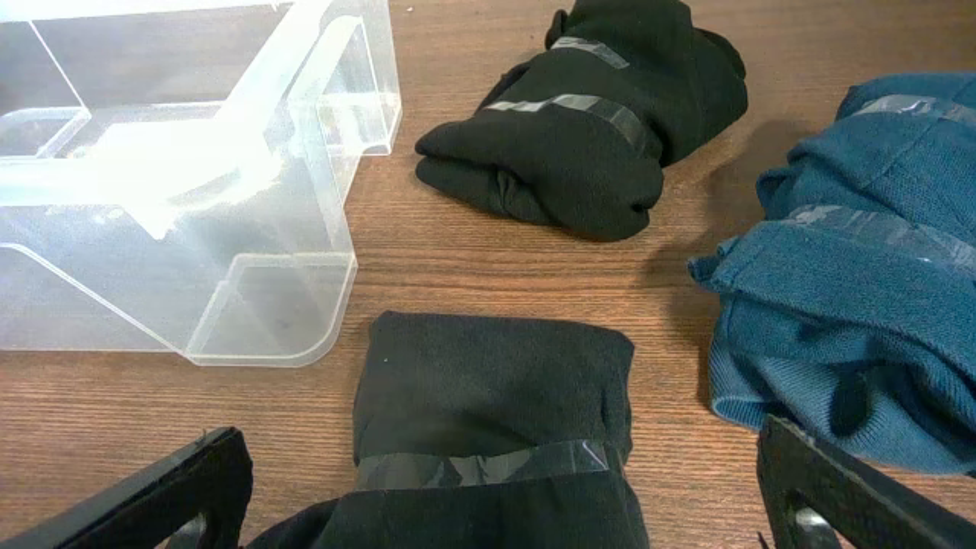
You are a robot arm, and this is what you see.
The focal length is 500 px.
distance, fingertips to the blue cloth seen at [842, 282] - 0.17 m
wrist-cam end effector alignment to the container seen at [188, 112] - left 0.25 m; up 0.02 m
forward distance from the jaw tips along the gripper's axis to the container seen at [188, 112] - 0.36 m
